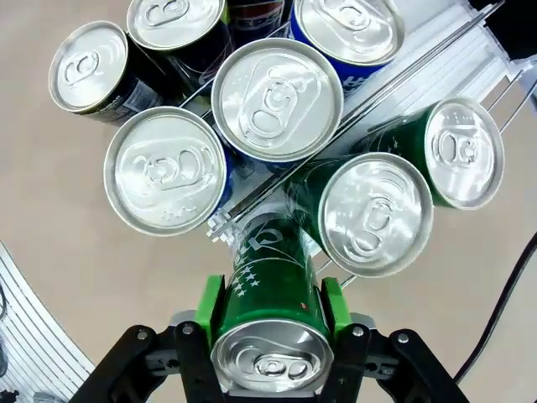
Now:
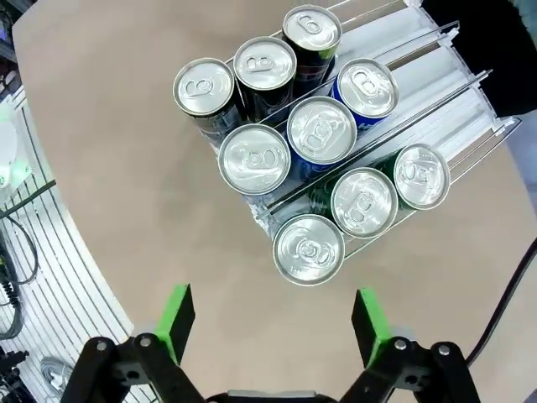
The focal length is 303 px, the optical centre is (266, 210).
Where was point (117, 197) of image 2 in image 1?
[49, 226]
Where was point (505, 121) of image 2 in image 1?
[522, 65]
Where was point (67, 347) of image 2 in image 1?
[54, 381]
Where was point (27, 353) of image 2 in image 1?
[17, 393]
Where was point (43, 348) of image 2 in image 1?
[31, 384]
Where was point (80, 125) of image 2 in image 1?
[0, 145]
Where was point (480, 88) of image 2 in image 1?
[486, 26]
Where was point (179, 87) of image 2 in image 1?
[58, 76]
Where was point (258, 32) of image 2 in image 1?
out of view
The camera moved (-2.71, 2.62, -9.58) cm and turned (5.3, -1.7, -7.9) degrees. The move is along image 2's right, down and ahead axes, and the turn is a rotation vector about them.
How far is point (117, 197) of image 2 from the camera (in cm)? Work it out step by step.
Same point in image 1: (49, 226)
Lens distortion: too large to triangulate
Estimated depth ~ 36.1 cm
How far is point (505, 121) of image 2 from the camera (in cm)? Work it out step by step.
Same point in image 1: (522, 65)
Lens distortion: too large to triangulate
Estimated depth ~ 32.3 cm
